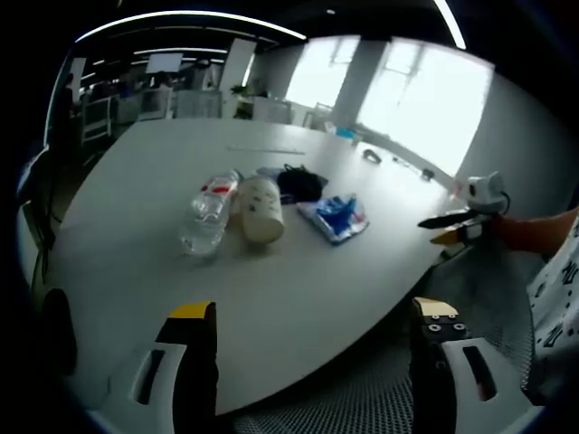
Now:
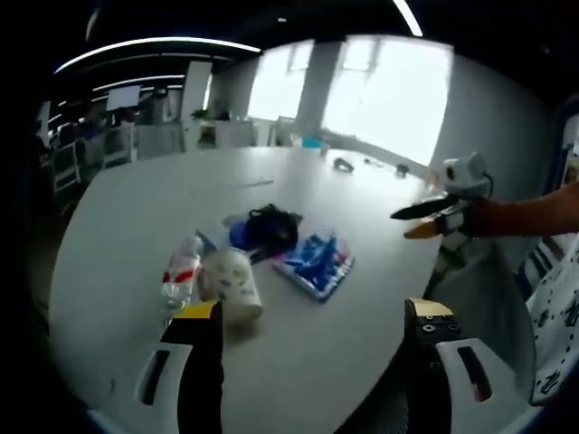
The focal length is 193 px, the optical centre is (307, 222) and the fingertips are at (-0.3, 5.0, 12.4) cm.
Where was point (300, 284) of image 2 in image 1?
[319, 225]
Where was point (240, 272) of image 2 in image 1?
[271, 195]
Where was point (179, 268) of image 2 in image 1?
[217, 184]
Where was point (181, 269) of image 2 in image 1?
[219, 185]
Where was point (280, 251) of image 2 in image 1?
[304, 200]
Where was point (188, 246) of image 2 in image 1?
[226, 175]
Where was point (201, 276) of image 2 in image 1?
[234, 198]
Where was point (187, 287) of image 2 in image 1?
[221, 200]
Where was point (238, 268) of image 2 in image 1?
[270, 192]
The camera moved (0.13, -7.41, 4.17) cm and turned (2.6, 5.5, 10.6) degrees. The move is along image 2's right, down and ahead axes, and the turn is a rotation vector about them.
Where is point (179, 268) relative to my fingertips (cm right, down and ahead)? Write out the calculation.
In image 1: (217, 184)
Lens distortion: too large to triangulate
Estimated depth ≈ 19.7 cm
Right of the camera ≈ -16.0 cm
Down from the camera ≈ 5.7 cm
From the fingertips = (right, down, depth) - fingertips = (-16.0, 5.7, 19.7) - (-0.3, 5.0, 12.4) = (-15.7, 0.7, 7.3) cm
Would the fingertips close on that exact spot? no
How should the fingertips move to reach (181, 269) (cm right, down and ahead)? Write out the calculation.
In image 1: (219, 185)
Lens distortion: too large to triangulate
Estimated depth ≈ 19.6 cm
Right of the camera ≈ -15.6 cm
Down from the camera ≈ 5.9 cm
From the fingertips = (right, down, depth) - fingertips = (-15.6, 5.9, 19.6) - (-0.3, 5.0, 12.4) = (-15.3, 0.9, 7.2) cm
Would the fingertips close on that exact spot? no
